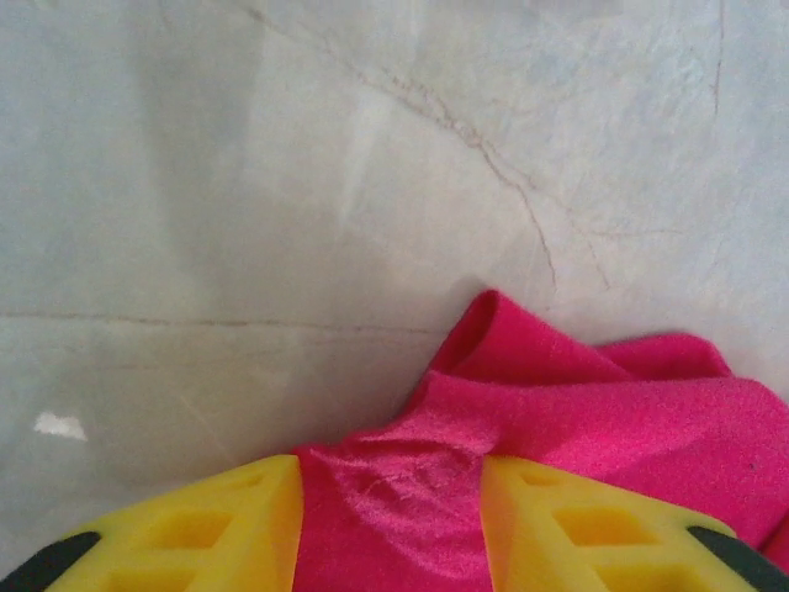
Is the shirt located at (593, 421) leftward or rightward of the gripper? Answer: right
